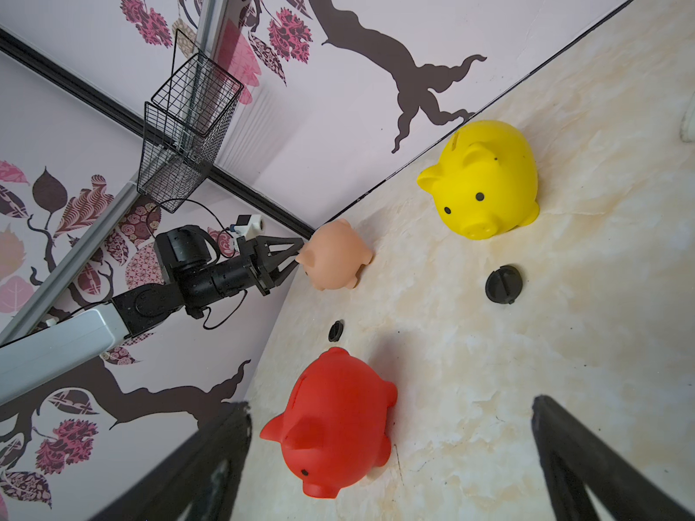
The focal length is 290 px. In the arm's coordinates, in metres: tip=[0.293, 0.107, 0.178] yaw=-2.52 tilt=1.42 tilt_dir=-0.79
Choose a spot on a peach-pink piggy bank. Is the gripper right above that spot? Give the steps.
Peach-pink piggy bank: pixel (332, 257)
Spot straight below the gripper: (606, 514)
Gap right in the picture ≈ -0.235 m
Gap up in the picture ≈ 0.340 m
Picture right, in the arm's axes = (cos(yaw), sin(yaw)) = (cos(-2.52), sin(-2.52)) = (-0.813, -0.582)
Picture up, in the arm's axes = (-sin(yaw), cos(yaw)) = (0.582, -0.813)
Move = gap right × picture right + gap up × picture up = -0.235 × (-0.813, -0.582) + 0.340 × (0.582, -0.813) = (0.389, -0.140) m
Target = tip + move = (0.293, 0.107) + (0.389, -0.140) = (0.682, -0.033) m
Length of the move = √(0.389² + (-0.140)²) = 0.413 m
Lined up (within 0.02 m)? 0.413 ≥ 0.02, so no
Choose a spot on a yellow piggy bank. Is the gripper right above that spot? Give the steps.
Yellow piggy bank: pixel (482, 183)
Spot straight below the gripper: (606, 514)
Gap right in the picture ≈ 0.039 m, after correcting for the viewing angle (in raw pixels, the point is left of the landing spot)
Gap up in the picture ≈ 0.196 m
Picture right, in the arm's axes = (cos(yaw), sin(yaw)) = (cos(-2.52), sin(-2.52)) = (-0.813, -0.582)
Picture up, in the arm's axes = (-sin(yaw), cos(yaw)) = (0.582, -0.813)
Move = gap right × picture right + gap up × picture up = 0.039 × (-0.813, -0.582) + 0.196 × (0.582, -0.813) = (0.082, -0.182) m
Target = tip + move = (0.293, 0.107) + (0.082, -0.182) = (0.375, -0.075) m
Length of the move = √(0.082² + (-0.182)²) = 0.200 m
Lined up (within 0.02 m)? 0.200 ≥ 0.02, so no
